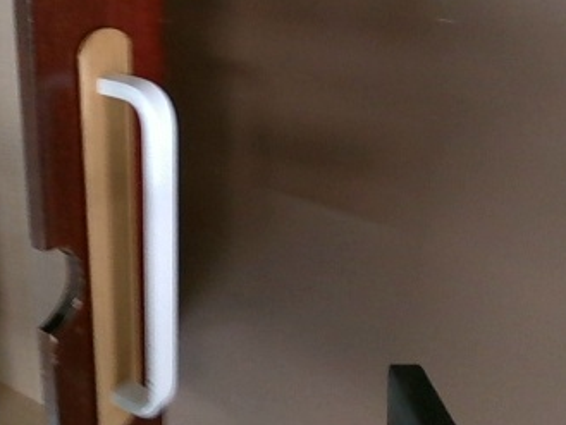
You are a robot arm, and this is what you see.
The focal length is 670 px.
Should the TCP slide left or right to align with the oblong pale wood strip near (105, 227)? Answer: Going by the photo, left.
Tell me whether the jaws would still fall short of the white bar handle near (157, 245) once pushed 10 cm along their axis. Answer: yes
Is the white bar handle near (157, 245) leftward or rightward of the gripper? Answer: Hmm, left.
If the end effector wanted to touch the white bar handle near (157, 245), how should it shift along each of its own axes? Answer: Move 0.022 m left, 0.022 m down and 0.138 m forward.
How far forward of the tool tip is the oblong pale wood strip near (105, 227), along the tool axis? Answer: 0.140 m ahead.
